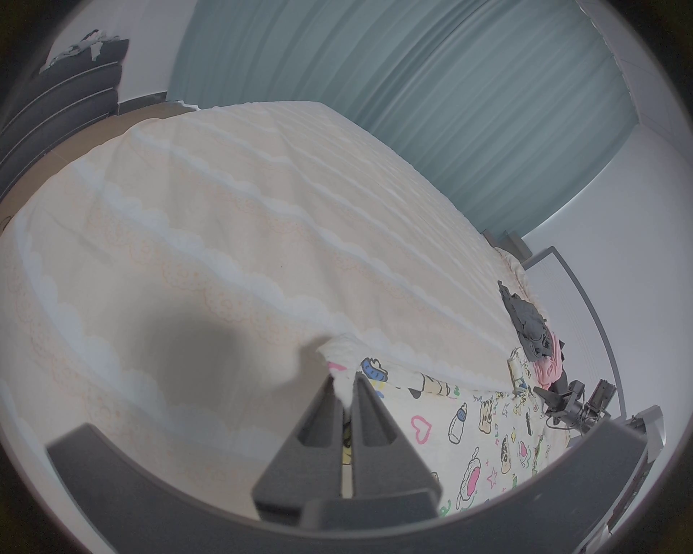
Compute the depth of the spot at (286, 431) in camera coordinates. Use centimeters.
6.9 centimeters or so.

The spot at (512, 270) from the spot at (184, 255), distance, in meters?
It's about 1.595 meters.

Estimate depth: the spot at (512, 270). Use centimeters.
Looks like 104.7 centimeters.

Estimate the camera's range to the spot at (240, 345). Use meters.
It's 0.082 meters away.

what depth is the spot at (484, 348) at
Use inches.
It's about 8.9 inches away.

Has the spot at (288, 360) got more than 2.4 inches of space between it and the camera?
Yes.

